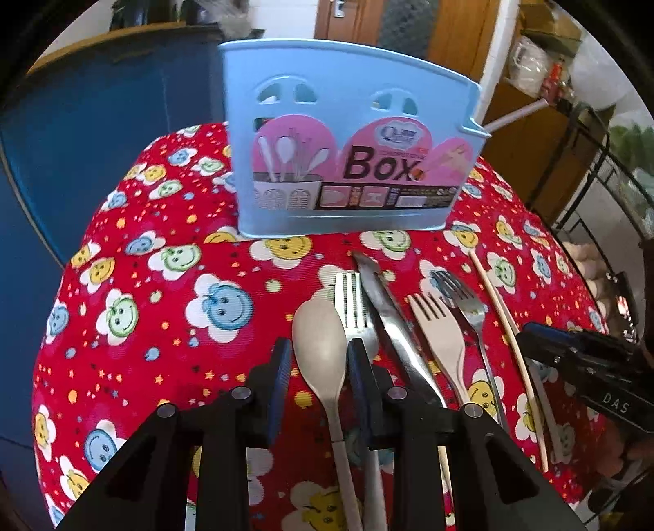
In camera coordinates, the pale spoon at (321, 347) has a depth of 11.8 centimetres.
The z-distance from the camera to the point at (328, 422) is 10.5 centimetres.
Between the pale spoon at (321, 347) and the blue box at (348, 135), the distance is 11.6 centimetres.
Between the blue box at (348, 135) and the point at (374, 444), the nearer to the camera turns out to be the point at (374, 444).
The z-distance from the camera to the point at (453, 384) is 12.0 centimetres.
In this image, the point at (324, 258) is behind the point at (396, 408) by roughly 8.7 centimetres.
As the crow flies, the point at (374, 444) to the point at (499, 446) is 4.0 centimetres.
